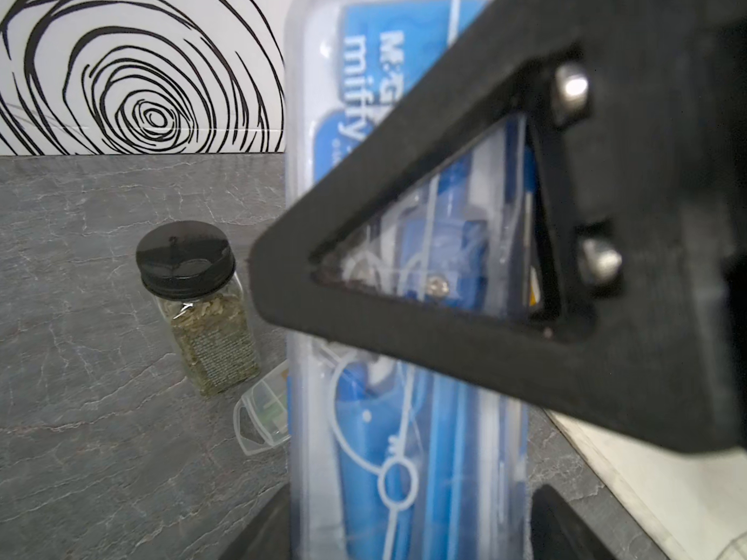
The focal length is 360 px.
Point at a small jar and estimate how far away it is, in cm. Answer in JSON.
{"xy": [186, 258], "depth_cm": 18.0}
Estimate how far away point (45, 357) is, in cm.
23.8
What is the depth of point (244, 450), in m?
0.228
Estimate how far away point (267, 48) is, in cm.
40.7
